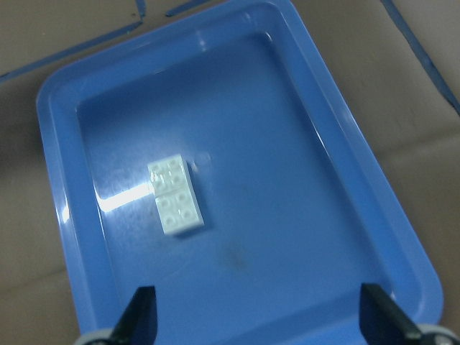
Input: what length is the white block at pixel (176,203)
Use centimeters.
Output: roughly 6.7 centimeters
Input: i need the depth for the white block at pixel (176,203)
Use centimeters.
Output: roughly 28.8 centimeters
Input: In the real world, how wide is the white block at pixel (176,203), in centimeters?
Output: roughly 3.5 centimeters
